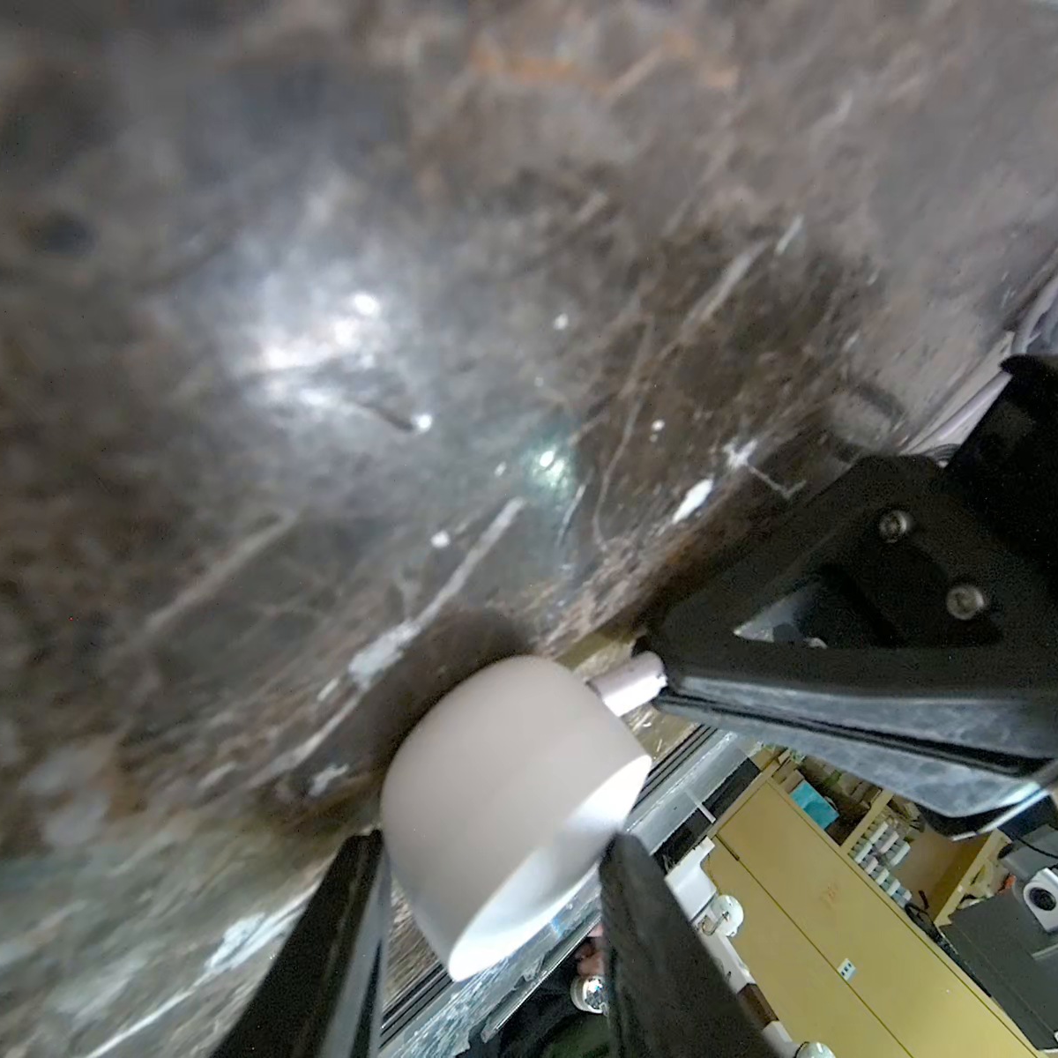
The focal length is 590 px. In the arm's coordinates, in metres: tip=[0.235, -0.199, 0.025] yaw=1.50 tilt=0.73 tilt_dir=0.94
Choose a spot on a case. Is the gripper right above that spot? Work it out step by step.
Case: at (501, 796)
Where the gripper would land: (490, 863)
Gap right in the picture ≈ 0.001 m
Gap up in the picture ≈ 0.025 m
Picture right, in the arm's axes = (cos(yaw), sin(yaw)) = (cos(1.50), sin(1.50)) = (0.071, 0.997)
Picture up, in the arm's axes = (-sin(yaw), cos(yaw)) = (-0.997, 0.071)
Move = gap right × picture right + gap up × picture up = 0.001 × (0.071, 0.997) + 0.025 × (-0.997, 0.071) = (-0.025, 0.003) m
Goal = tip + move = (0.235, -0.199) + (-0.025, 0.003) = (0.210, -0.196) m
Distance to move = √((-0.025)² + 0.003²) = 0.025 m
Lined up (within 0.02 m)? 0.025 ≥ 0.02, so no
